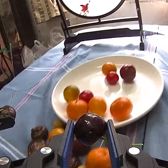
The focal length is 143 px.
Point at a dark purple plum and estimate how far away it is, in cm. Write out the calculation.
Position in the image: (89, 129)
Edge pixels: (77, 140), (100, 117)
Apparent size = √((100 - 77)² + (140 - 117)²) = 33 px
True size ≈ 2.9 cm
Distance from the camera = focal length × true size / apparent size = 143 × 2.9 / 33 = 12.6 cm
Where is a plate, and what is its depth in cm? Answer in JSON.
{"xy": [149, 74], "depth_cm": 32.1}
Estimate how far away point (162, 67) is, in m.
0.36
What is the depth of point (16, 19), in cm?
139.7
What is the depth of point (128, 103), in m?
0.24
